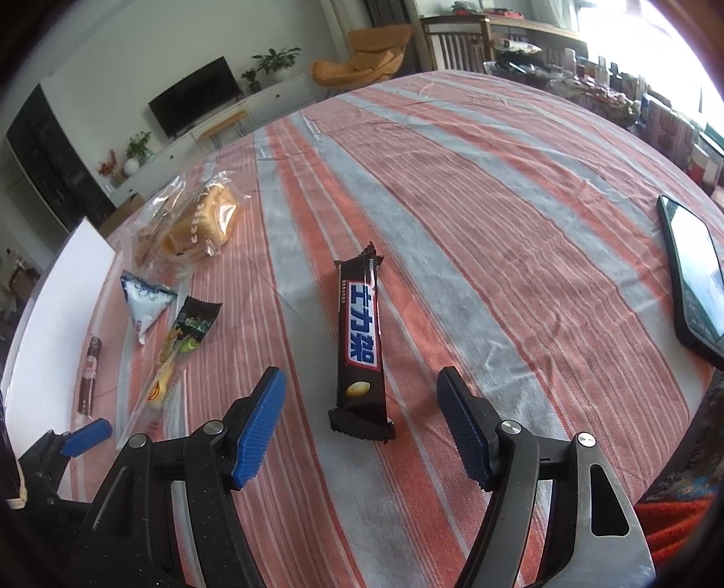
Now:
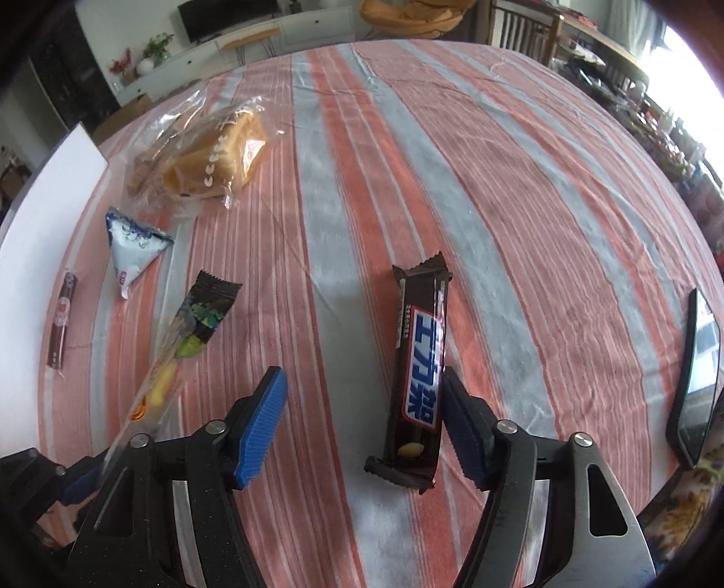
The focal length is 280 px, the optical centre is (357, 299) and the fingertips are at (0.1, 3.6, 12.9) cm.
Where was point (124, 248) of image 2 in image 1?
[138, 302]
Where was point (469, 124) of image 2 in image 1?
[397, 145]
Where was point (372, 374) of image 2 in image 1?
[329, 347]
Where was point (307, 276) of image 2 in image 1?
[274, 290]
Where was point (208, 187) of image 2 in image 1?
[194, 243]
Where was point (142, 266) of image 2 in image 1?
[154, 316]
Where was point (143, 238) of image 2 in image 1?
[152, 293]
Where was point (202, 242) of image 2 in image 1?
[199, 290]
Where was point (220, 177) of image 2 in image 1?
[202, 234]
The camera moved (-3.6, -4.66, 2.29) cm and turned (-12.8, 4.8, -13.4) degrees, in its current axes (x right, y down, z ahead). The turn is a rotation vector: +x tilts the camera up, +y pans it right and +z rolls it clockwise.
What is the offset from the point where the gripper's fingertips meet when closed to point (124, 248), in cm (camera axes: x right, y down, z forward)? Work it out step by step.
Same point in image 1: (138, 302)
Lens distortion: significant, but it mostly cancels in the depth
Without the rotation = (138, 302) rotated by (12.8, -4.8, 13.4) degrees = (100, 176)
Parallax in y = 176 - 248 = -72 px
Pixels from centre = 176 - 299 = -123 px
Depth = (focal length · move down - pixels from centre · move ahead) / parallax = (280 · (-4.66) - (-123) · 2.29) / (-72) = (-1304.8 - (-281.67)) / (-72) = -1023.13 / (-72) = 14.2 cm
Right of the camera ≈ -16.3 cm
Down from the camera ≈ -3.5 cm
Offset = (right, down, depth) - fingertips = (-16.3, -3.5, 14.2) - (0.1, 3.6, 12.9) = (-16.4, -7.1, 1.3) cm
Between the fingers? no
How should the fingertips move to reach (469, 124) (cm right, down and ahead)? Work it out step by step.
Same point in image 1: (397, 145)
Lens distortion: too large to triangulate
Depth by eye ≈ 20.1 cm
Right of the camera ≈ 10.0 cm
Down from the camera ≈ -15.8 cm
Offset = (right, down, depth) - fingertips = (10.0, -15.8, 20.1) - (0.1, 3.6, 12.9) = (9.9, -19.4, 7.2) cm
Between the fingers? no
